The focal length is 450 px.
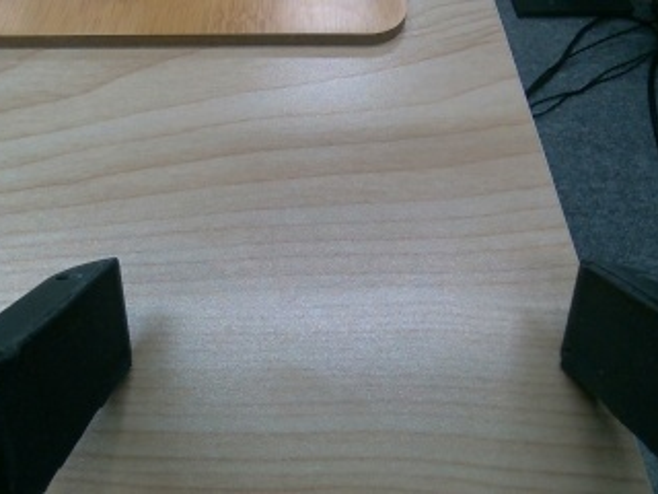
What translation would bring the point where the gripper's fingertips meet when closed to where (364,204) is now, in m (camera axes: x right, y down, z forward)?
(0.006, -0.017, 0.001)

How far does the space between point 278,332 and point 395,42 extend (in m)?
0.099

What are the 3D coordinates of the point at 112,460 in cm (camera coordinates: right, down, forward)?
(-4.2, 4.2, 8.5)

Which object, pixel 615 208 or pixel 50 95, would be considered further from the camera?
pixel 615 208

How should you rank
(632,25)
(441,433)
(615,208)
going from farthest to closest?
1. (632,25)
2. (615,208)
3. (441,433)

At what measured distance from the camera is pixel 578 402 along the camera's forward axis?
0.094 m

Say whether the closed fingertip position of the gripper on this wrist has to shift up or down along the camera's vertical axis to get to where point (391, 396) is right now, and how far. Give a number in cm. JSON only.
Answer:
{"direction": "down", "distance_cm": 2.4}

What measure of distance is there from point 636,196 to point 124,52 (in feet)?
3.525

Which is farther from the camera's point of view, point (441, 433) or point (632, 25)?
point (632, 25)

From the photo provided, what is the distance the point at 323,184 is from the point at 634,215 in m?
1.023

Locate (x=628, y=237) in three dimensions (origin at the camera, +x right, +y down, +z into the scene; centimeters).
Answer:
(58.8, -1.8, 90.4)

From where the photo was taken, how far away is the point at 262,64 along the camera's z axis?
13.5 centimetres

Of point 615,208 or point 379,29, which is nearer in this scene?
point 379,29

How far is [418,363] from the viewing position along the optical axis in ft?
0.316

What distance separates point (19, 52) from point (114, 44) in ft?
0.098

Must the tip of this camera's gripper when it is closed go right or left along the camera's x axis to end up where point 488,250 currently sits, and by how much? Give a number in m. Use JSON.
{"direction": "right", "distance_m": 0.035}

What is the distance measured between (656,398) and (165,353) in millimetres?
88

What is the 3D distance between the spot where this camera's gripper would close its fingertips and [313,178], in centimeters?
2.6

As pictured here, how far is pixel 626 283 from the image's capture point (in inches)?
2.88

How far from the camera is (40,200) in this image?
0.362ft

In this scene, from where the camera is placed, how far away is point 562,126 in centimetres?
102.5

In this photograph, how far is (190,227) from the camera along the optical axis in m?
0.109

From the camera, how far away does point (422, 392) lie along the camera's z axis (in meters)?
0.094

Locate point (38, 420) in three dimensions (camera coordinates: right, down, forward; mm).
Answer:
(-39, 24, 58)

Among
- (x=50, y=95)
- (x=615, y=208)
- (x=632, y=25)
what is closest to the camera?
(x=50, y=95)

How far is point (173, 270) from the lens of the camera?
10.3 cm

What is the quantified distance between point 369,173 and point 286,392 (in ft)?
0.192
